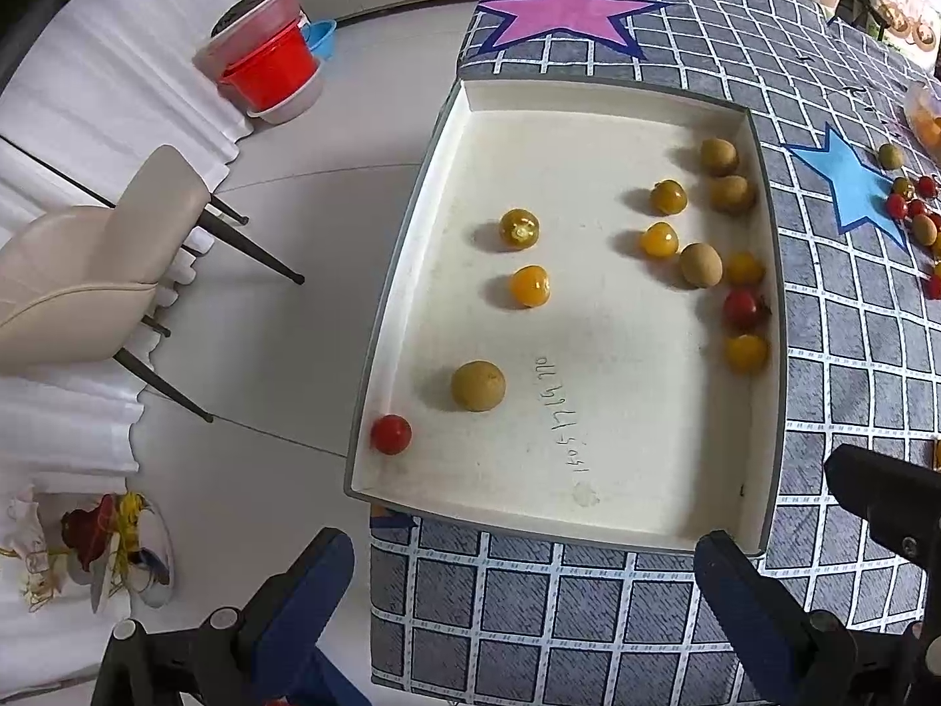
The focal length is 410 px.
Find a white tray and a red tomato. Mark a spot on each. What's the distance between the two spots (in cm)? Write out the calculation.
White tray: at (677, 441), depth ~ 20.5 cm
Red tomato: at (390, 435), depth ~ 20.7 cm
Offset in the image plane ~ 15.1 cm
Depth offset = 20.7 - 20.5 = 0.2 cm
Straight-line distance = sqrt(offset in the image plane**2 + depth offset**2) = sqrt(15.1**2 + 0.2**2) = 15.1 cm
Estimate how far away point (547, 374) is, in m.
0.22
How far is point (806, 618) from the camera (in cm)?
6.0
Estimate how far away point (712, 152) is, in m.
0.21
